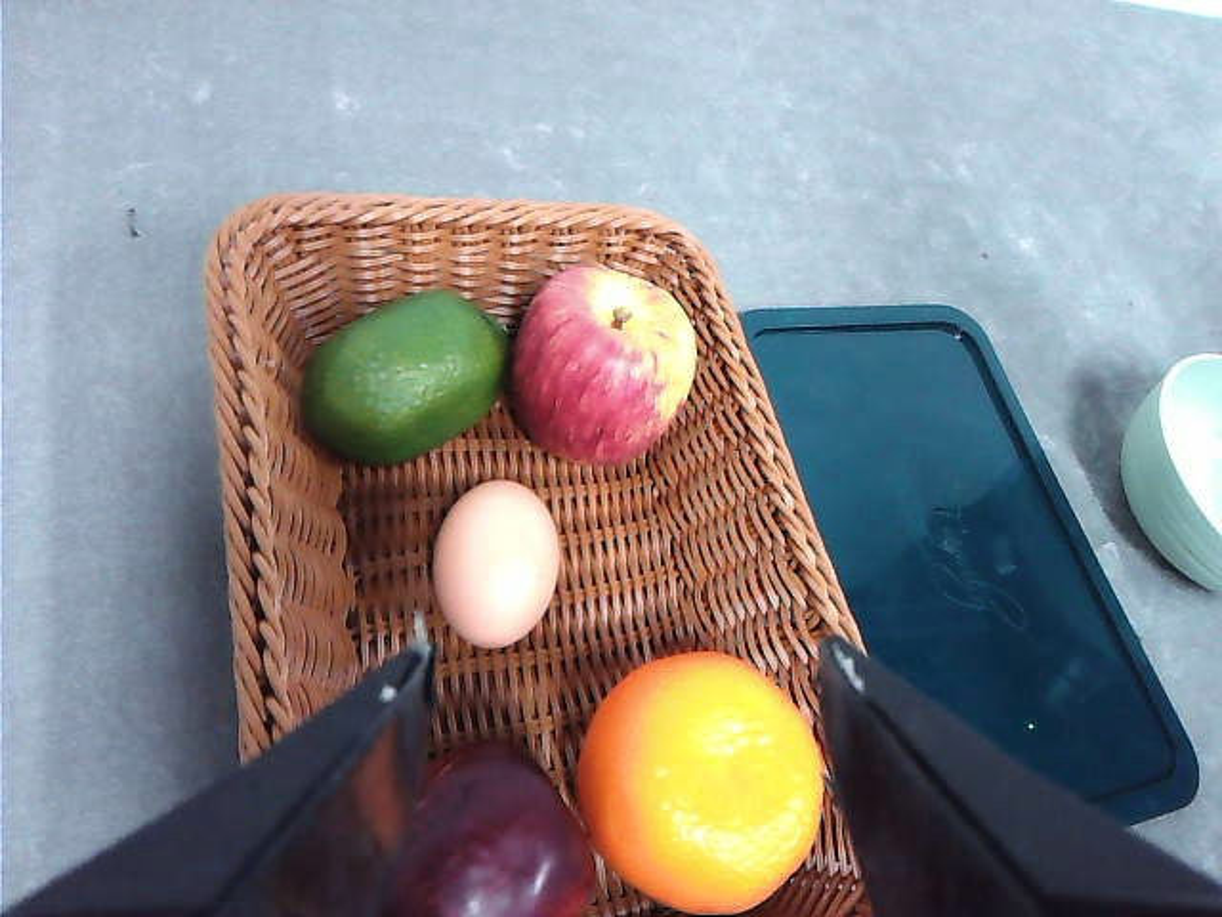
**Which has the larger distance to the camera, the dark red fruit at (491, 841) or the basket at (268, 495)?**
I think the basket.

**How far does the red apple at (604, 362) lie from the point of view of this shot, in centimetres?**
Depth: 31.2 cm.

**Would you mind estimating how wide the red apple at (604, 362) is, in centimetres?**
The red apple at (604, 362): about 6.9 cm.

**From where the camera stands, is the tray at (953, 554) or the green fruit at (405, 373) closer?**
the green fruit

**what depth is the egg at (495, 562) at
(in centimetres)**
Looks like 29.4 cm.

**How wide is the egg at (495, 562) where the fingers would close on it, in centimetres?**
I'd estimate 4.3 cm.

